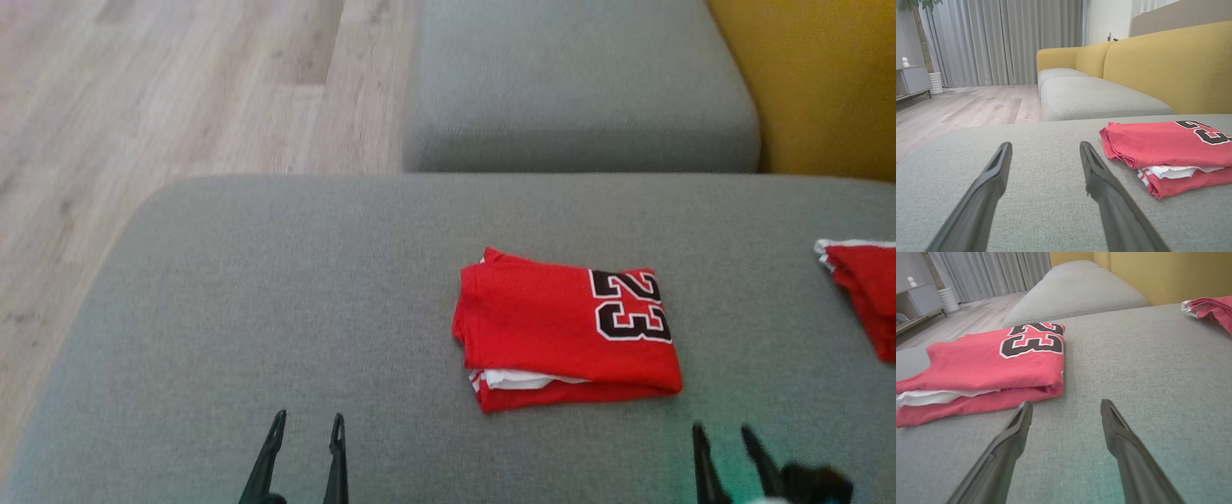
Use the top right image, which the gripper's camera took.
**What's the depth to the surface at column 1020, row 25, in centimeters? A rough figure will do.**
Depth: 326 centimeters.

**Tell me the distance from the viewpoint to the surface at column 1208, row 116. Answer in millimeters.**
Depth: 541 millimeters.

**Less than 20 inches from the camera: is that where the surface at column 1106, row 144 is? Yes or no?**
yes

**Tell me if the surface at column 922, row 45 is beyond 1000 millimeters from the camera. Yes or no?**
yes

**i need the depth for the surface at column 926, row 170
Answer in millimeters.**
Looks like 275 millimeters.

